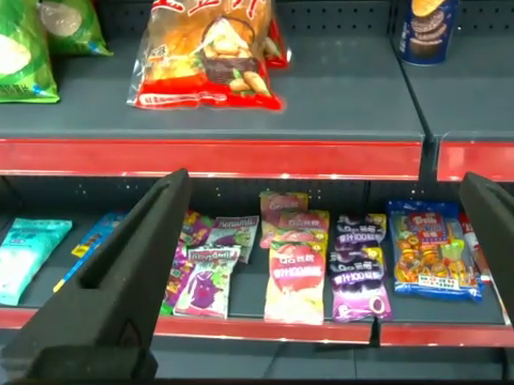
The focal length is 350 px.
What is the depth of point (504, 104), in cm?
40.6
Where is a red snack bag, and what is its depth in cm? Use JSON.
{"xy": [200, 67], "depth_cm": 39.9}
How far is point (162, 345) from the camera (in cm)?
102.5
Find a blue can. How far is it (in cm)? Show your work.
Pixel: (428, 20)
Opposite edges: (403, 27), (450, 34)
Apparent size = √((450 - 403)² + (34 - 27)²) = 48 px
True size ≈ 6.2 cm
Depth = focal length · true size / apparent size = 350 · 6.2 / 48 = 45.2 cm
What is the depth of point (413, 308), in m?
0.667
